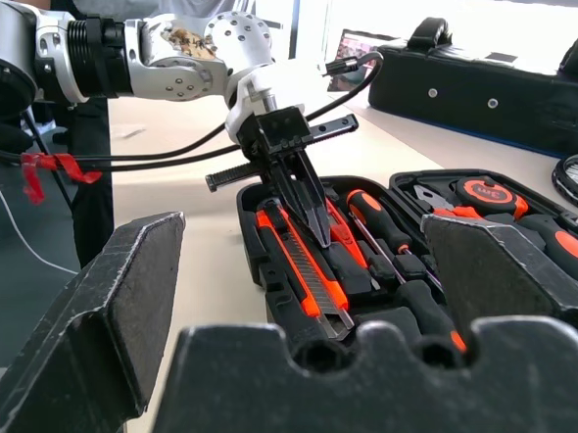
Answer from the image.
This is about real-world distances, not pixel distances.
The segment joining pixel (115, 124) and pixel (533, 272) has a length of 55 cm.
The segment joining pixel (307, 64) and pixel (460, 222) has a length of 22 cm.
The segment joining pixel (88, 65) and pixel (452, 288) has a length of 30 cm.
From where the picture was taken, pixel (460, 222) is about 9 cm away.
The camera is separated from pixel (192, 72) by 30 cm.
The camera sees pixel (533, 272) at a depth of 6 cm.
